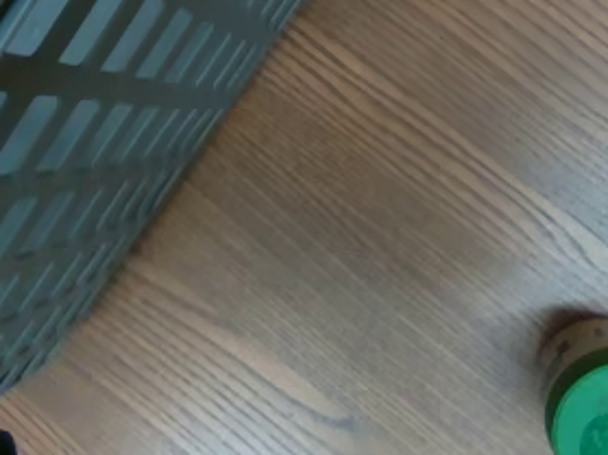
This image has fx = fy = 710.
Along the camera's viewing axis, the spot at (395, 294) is 0.389 metres out.
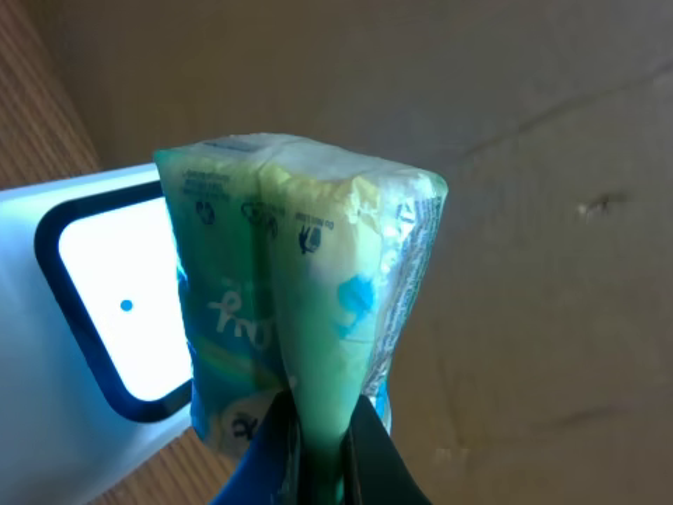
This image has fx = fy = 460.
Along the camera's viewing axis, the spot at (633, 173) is 0.190 metres out.
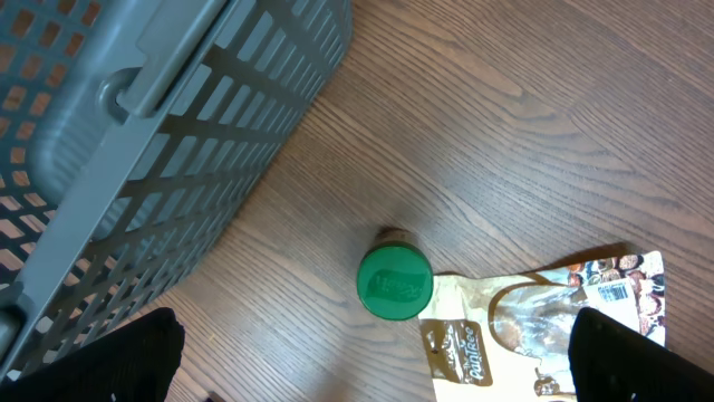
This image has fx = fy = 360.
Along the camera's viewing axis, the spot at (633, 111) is 0.346 metres out.
